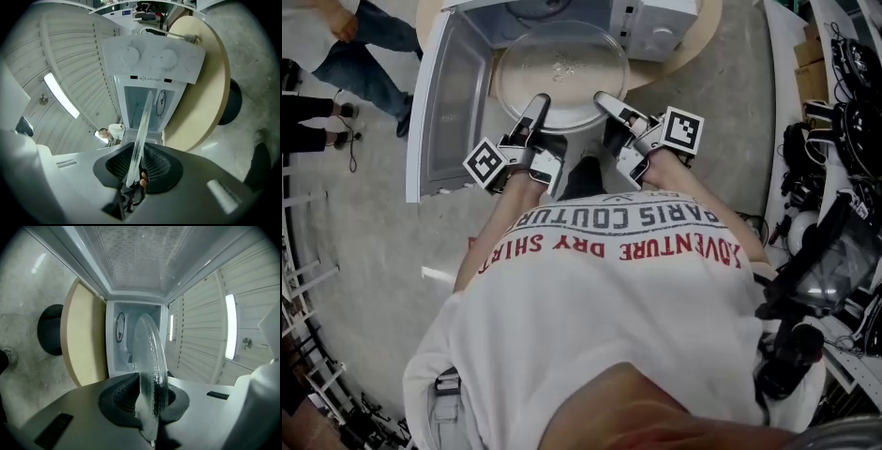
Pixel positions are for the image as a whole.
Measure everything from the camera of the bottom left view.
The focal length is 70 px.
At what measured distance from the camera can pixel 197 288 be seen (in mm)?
1971

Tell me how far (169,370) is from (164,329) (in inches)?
157.99

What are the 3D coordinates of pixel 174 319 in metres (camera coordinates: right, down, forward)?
(1.803, -0.985, 3.463)

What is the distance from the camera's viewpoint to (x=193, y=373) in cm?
211.9

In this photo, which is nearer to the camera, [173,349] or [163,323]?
[163,323]

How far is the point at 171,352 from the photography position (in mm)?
3939

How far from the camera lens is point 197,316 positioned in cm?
214.5

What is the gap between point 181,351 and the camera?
3077 millimetres

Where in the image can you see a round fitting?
(119, 327)

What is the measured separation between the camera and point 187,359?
2.624 meters

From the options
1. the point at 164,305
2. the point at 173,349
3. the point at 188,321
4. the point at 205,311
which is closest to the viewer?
the point at 164,305

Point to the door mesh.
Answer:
[141,250]

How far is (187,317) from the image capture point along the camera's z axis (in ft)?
8.908

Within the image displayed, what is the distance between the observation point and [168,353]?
171.67 inches

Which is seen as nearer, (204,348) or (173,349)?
(204,348)

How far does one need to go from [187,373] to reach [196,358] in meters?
0.853

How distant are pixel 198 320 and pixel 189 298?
3.644 ft

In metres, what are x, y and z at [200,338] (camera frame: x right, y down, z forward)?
(2.075, 0.002, 2.039)

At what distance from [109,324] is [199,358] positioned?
286.9 cm

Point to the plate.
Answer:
[151, 369]
